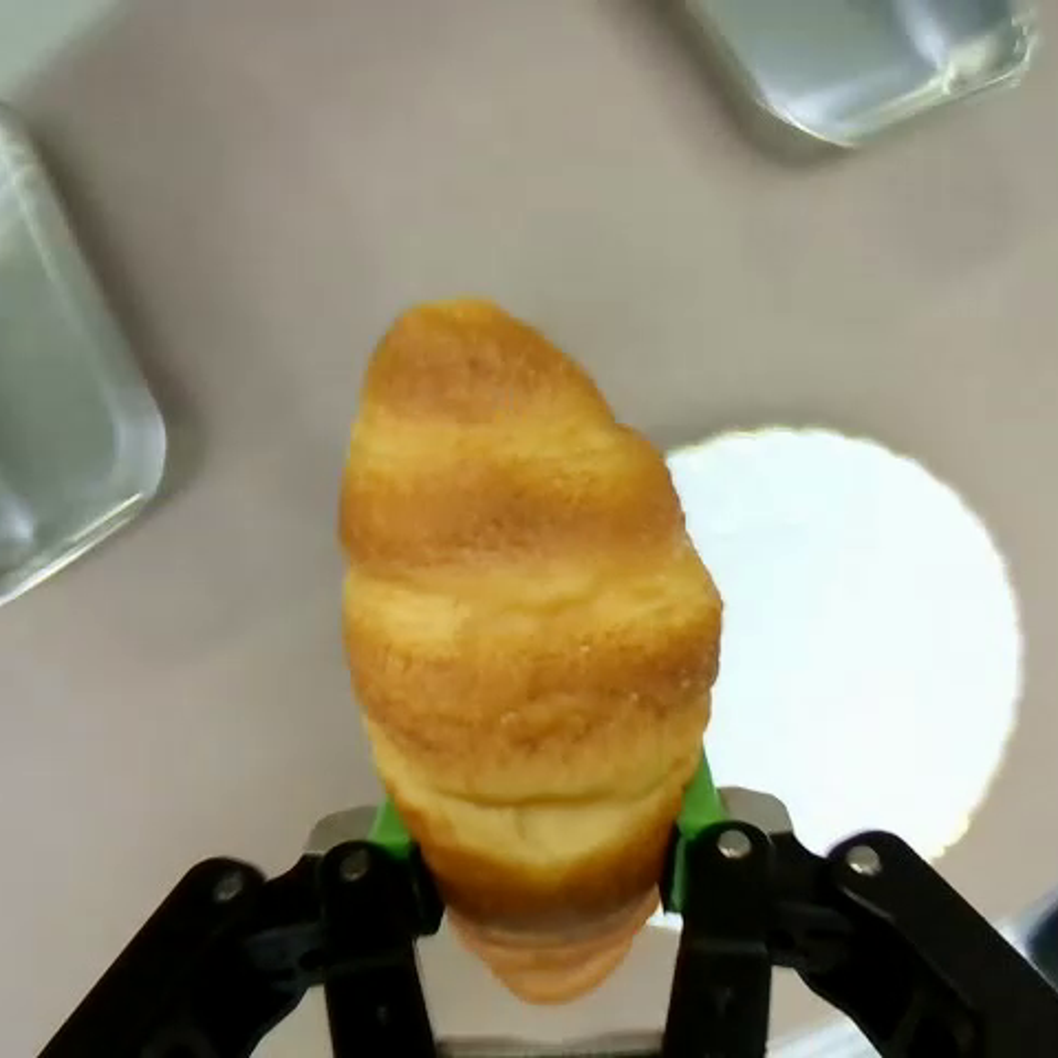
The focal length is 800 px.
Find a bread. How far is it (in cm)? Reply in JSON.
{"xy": [525, 620], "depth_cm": 10.2}
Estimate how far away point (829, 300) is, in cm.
28.7
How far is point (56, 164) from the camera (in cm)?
28.8
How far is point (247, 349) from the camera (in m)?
0.30
